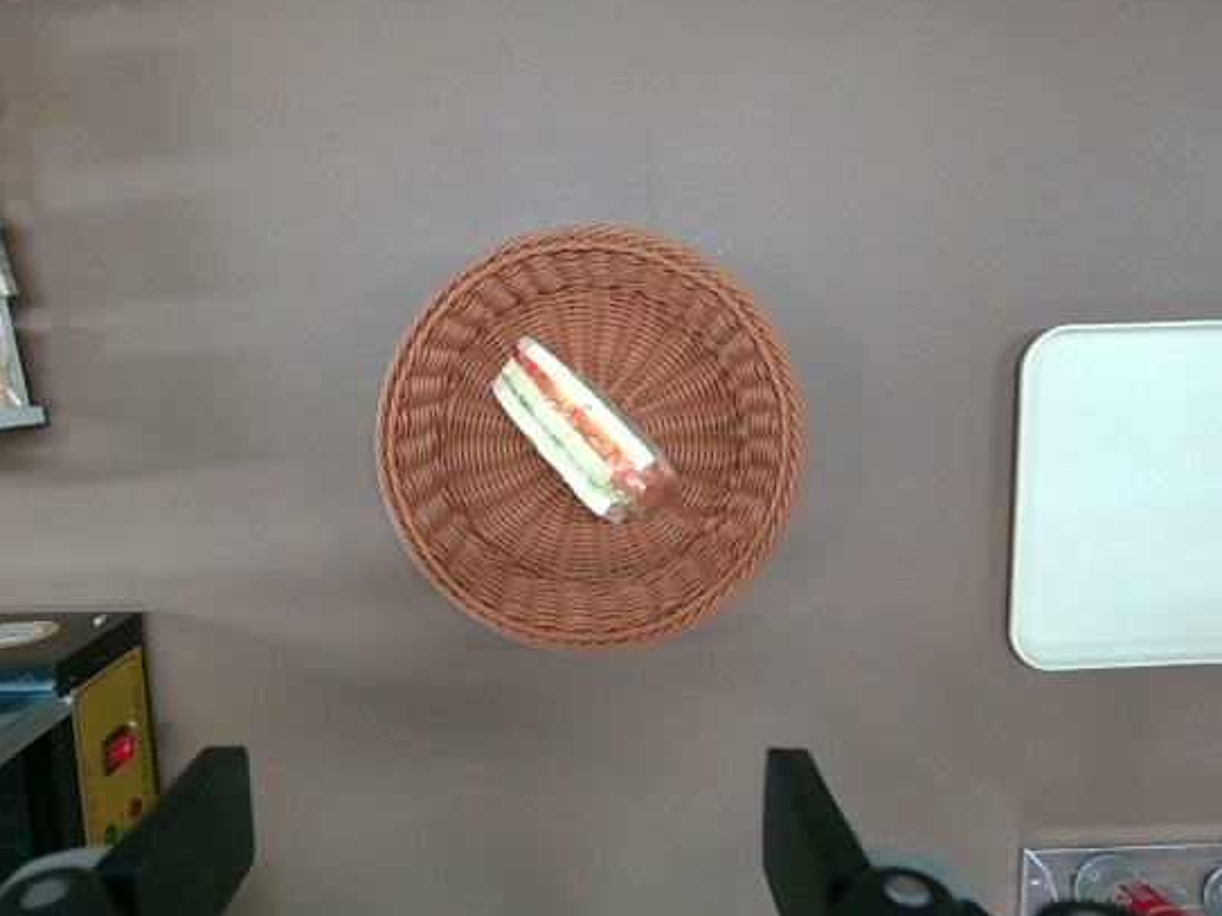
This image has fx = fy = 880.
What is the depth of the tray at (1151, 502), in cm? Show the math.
Actual span ~ 25.9 cm
Edges: (1151, 322), (1151, 665)
Apparent span = 665 - 322 = 343 px
Depth = focal length * actual span / apparent span = 880 * 25.9 / 343 = 66.4 cm
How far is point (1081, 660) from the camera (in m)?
0.662
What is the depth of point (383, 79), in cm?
59.3
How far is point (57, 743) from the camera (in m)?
0.553
